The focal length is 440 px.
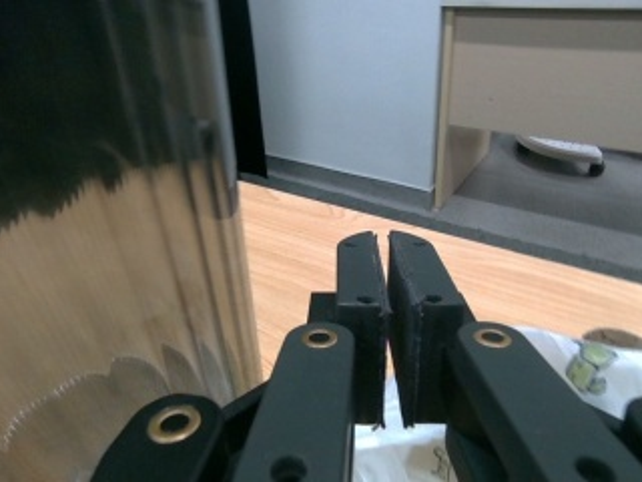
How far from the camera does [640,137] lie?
109.1 cm

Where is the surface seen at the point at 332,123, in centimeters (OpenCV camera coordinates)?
(4.2, -43.1, 160.1)

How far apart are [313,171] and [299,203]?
4.329ft

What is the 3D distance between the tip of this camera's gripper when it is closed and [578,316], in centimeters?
25.3

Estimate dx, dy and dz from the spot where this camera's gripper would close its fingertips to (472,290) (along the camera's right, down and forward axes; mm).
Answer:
(101, 31, 216)

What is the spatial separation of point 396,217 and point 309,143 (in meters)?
0.476

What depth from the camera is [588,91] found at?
1107 mm

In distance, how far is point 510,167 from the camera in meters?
1.731

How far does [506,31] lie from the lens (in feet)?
3.772

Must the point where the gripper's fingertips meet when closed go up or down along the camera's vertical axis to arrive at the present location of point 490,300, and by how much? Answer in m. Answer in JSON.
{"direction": "down", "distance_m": 0.037}

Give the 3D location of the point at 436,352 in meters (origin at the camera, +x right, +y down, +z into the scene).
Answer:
(0.021, 0.020, 0.079)

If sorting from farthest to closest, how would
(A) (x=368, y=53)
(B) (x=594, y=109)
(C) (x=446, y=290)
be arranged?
1. (A) (x=368, y=53)
2. (B) (x=594, y=109)
3. (C) (x=446, y=290)

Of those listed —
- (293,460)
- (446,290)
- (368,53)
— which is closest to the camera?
(293,460)

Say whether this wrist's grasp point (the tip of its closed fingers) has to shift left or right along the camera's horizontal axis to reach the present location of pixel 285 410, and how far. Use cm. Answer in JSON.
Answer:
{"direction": "left", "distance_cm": 1.9}

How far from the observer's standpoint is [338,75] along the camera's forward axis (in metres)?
1.485

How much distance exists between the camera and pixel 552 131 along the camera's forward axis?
1.213m

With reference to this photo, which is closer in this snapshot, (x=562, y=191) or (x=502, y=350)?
(x=502, y=350)

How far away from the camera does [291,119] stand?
1.695 meters

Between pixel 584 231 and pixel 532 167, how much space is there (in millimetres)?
471

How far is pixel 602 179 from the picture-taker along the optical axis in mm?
1590

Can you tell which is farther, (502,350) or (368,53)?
(368,53)

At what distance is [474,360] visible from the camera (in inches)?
2.49

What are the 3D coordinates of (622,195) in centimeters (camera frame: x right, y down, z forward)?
(107.0, -16.0, 148.1)

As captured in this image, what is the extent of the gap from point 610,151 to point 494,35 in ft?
3.010

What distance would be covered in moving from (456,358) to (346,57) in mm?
1504

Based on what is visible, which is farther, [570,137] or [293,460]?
[570,137]
